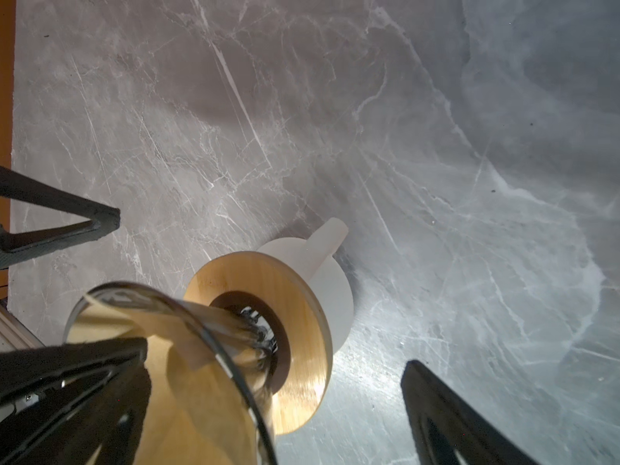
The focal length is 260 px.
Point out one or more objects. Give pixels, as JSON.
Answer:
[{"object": "tan coffee filter", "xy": [189, 402]}, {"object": "translucent white jug", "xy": [334, 290]}, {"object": "wooden ring", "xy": [298, 322]}]

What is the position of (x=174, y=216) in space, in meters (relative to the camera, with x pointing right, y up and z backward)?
(-0.155, 0.018, -0.282)

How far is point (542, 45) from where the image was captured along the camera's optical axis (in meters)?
0.175

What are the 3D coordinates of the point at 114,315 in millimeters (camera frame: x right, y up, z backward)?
(-76, -30, -93)

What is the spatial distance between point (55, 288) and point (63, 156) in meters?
0.199

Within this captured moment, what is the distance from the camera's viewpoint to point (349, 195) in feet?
0.723

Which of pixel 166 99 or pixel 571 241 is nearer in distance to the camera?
pixel 571 241

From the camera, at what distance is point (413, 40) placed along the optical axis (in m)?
0.194

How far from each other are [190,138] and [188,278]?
5.69 inches

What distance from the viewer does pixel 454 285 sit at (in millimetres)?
204

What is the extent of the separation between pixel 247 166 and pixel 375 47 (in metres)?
0.139

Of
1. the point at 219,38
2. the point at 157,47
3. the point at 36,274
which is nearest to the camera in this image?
the point at 219,38

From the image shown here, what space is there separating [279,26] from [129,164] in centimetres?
22.9

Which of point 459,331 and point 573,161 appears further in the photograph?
point 459,331

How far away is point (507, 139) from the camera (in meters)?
0.185

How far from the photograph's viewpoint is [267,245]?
9.11 inches

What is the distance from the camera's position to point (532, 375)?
196 millimetres

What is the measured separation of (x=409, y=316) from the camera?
0.216 meters
